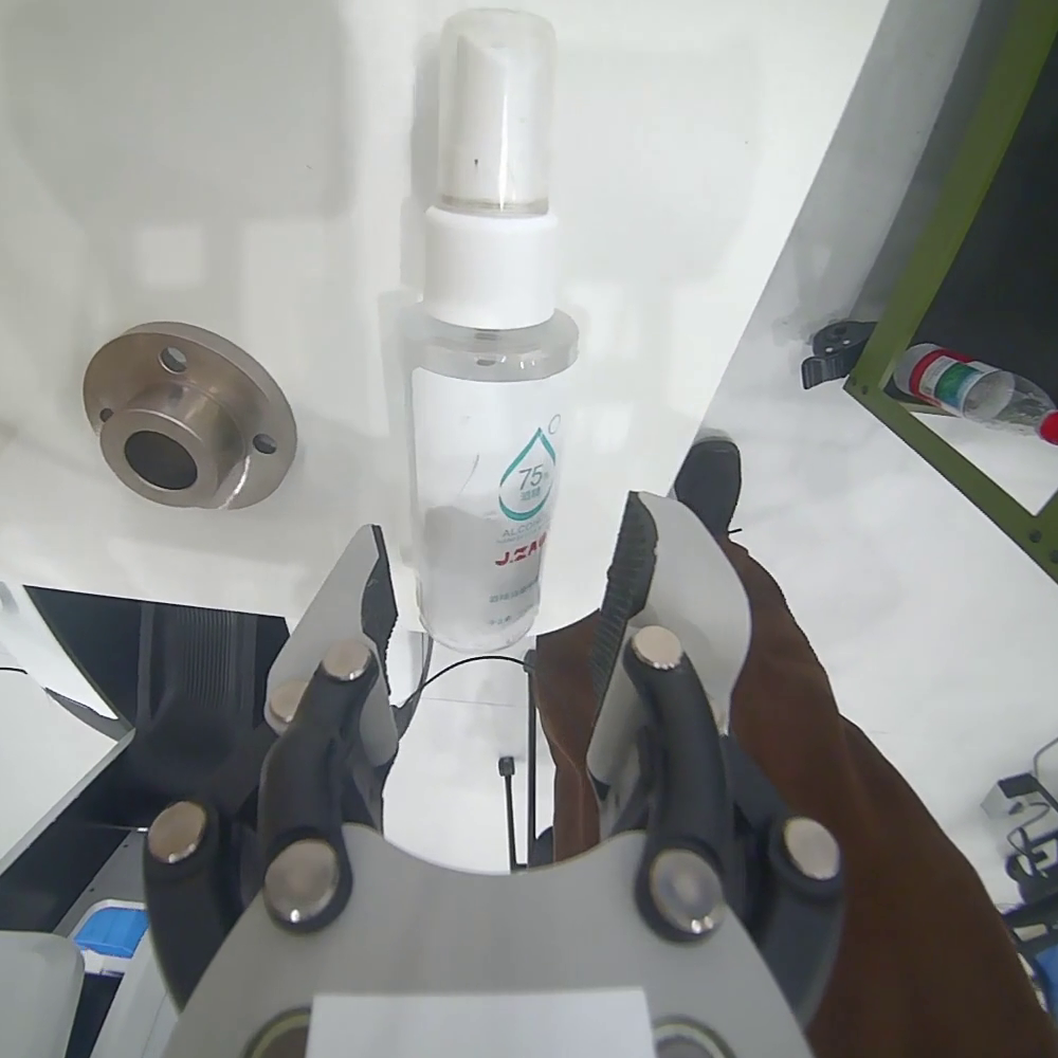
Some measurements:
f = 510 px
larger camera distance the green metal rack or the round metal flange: green metal rack
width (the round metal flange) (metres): 0.057
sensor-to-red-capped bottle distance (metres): 0.545
